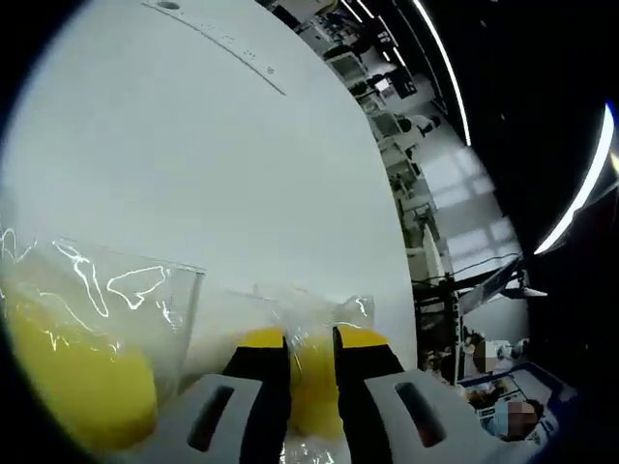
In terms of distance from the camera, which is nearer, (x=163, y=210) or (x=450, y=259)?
(x=163, y=210)

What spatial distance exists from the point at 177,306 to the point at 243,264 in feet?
0.166

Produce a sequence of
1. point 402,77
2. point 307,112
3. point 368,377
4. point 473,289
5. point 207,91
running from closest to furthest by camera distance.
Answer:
point 368,377
point 207,91
point 307,112
point 473,289
point 402,77

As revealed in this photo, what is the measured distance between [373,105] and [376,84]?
40.9cm

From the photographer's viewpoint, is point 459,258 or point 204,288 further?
point 459,258

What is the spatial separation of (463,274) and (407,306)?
4248 millimetres

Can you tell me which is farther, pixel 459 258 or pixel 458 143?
pixel 458 143

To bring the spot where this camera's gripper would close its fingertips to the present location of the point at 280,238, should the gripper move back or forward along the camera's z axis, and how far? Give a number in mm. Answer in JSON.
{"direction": "forward", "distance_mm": 31}

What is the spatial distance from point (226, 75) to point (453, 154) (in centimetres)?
567.5

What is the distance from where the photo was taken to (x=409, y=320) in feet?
1.254

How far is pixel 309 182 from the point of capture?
214mm

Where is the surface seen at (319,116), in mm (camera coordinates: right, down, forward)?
(11, -199, 314)

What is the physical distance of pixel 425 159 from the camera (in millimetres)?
4517

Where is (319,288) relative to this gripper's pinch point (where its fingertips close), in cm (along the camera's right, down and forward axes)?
(0.8, -0.1, 5.0)

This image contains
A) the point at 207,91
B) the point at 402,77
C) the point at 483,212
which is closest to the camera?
the point at 207,91

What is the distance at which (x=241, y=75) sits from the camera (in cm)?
17.3

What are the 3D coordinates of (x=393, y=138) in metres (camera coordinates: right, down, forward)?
(1.212, -1.417, 2.719)

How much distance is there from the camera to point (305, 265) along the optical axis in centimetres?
16.9

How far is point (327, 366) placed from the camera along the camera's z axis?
0.480 ft

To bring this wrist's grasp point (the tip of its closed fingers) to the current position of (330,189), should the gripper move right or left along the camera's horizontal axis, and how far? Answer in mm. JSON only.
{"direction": "right", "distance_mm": 23}

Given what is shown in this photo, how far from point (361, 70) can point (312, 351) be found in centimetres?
258.8

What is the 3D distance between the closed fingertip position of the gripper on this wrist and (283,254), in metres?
0.048

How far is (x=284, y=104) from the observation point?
22.8 cm

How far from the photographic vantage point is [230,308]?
4.09 inches

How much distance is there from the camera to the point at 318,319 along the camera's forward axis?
6.27 inches

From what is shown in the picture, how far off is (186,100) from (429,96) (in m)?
6.770

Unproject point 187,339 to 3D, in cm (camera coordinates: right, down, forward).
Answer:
(-6.3, 5.3, 7.7)
